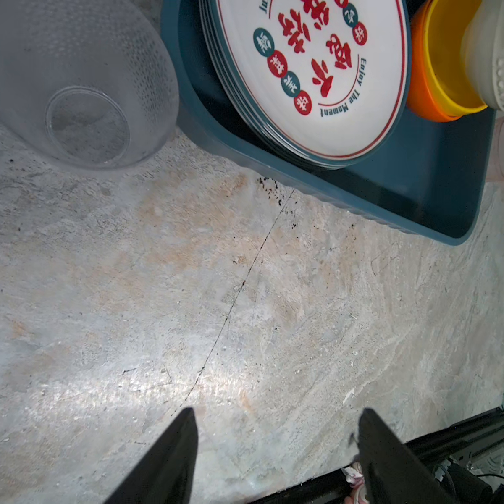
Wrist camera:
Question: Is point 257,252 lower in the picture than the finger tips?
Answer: No.

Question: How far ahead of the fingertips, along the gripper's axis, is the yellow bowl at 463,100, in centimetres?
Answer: It's 25.5 centimetres.

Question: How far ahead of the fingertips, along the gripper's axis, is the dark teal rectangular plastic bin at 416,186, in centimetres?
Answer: It's 30.7 centimetres.

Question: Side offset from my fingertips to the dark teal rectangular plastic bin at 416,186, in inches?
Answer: 7.3 inches right, approximately.

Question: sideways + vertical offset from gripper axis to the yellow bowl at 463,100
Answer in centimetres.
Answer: It's 19.0 centimetres right and 9.4 centimetres up.

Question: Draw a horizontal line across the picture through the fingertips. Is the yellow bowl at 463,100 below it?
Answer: No.

